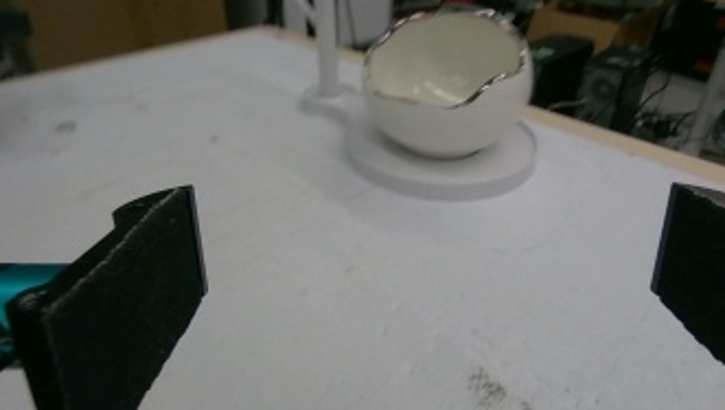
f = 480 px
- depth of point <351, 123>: 17.4 inches
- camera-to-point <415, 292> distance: 11.0 inches
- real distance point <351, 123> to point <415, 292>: 8.2 inches
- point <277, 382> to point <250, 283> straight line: 2.8 inches
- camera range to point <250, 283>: 11.4 inches
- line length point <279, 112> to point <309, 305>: 10.9 inches
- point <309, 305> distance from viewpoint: 10.8 inches
